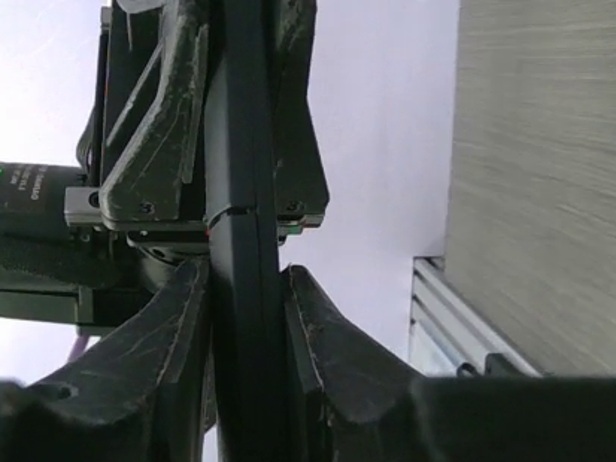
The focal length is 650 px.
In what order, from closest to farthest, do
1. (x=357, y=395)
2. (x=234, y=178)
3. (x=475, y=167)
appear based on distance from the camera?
(x=357, y=395), (x=234, y=178), (x=475, y=167)

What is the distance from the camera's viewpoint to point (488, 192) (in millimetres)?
548

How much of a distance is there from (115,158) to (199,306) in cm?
9.1

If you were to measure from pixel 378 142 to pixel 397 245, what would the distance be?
116 millimetres

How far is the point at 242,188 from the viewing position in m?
0.122

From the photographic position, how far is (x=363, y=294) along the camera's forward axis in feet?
2.373

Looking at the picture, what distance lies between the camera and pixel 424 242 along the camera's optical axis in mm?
717

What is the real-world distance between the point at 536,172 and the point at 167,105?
38.3cm

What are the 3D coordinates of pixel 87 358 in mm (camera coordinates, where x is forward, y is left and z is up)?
(87, 30, -17)

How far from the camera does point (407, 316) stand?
73.9cm

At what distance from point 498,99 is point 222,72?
17.08 inches

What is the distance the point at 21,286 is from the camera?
0.937 ft

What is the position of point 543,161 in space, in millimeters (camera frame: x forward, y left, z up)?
(455, -162, 48)

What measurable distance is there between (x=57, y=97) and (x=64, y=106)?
1.1 centimetres

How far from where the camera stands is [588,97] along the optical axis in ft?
1.309

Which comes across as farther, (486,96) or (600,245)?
(486,96)

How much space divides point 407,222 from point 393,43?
0.189m

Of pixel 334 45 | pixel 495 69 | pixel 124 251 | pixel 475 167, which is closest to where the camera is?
pixel 124 251

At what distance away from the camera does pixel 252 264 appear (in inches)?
4.75

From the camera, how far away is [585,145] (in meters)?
0.406

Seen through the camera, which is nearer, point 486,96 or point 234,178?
point 234,178

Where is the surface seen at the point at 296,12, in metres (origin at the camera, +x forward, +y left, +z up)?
(0.125, 0.002, 0.043)

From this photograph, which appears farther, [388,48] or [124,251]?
[388,48]
